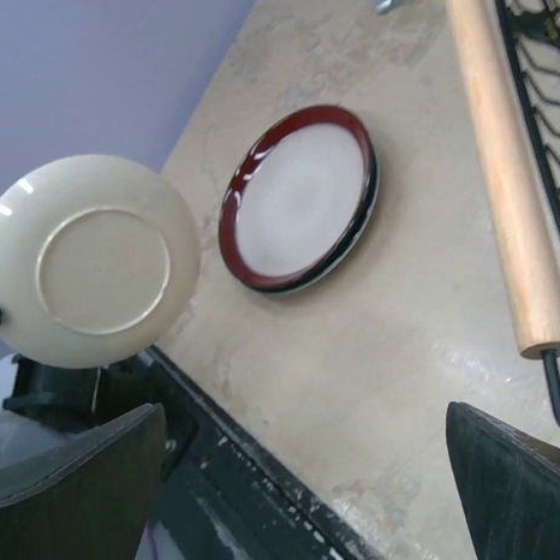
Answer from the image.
Along the tool axis, the cream plate at <91, 260> sits beyond the tool tip by 18 cm.
The left/right gap between the gripper fingers and the cream plate at <91, 260> measures 14 cm to the left.
